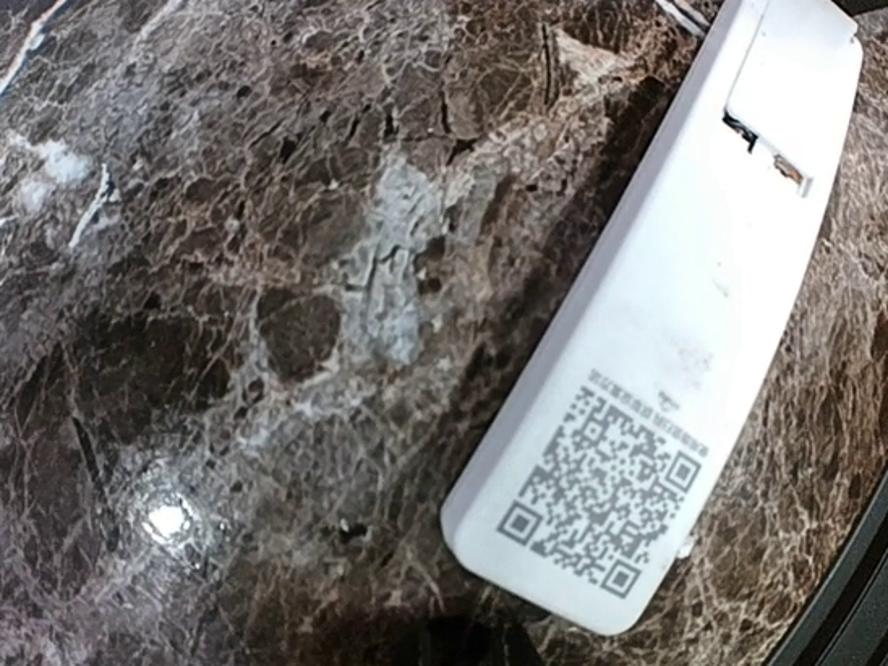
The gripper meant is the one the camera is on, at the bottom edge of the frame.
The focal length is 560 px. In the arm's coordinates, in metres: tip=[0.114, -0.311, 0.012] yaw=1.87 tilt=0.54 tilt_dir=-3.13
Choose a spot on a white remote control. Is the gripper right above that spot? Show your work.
White remote control: at (572, 508)
Spot straight below the gripper: (462, 634)
Offset right in the picture ≈ 0.013 m
Offset up in the picture ≈ 0.028 m
Picture right, in the arm's axes = (cos(yaw), sin(yaw)) = (cos(1.87), sin(1.87)) = (-0.295, 0.956)
Picture up, in the arm's axes = (-sin(yaw), cos(yaw)) = (-0.956, -0.295)
Move = offset right · picture right + offset up · picture up = 0.013 · (-0.295, 0.956) + 0.028 · (-0.956, -0.295) = (-0.031, 0.004) m
Goal = tip + move = (0.114, -0.311) + (-0.031, 0.004) = (0.083, -0.307) m
Distance to move = √((-0.031)² + 0.004²) = 0.031 m
Lined up (within 0.02 m)? 0.031 ≥ 0.02, so no
